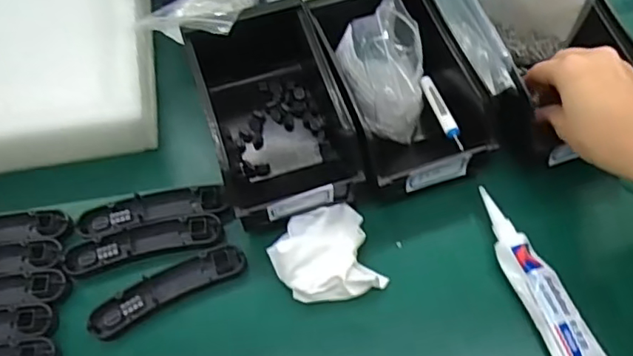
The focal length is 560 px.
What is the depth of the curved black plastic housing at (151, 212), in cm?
46.0
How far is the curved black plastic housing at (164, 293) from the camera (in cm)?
42.3
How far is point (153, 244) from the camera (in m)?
0.437
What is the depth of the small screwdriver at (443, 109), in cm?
46.5
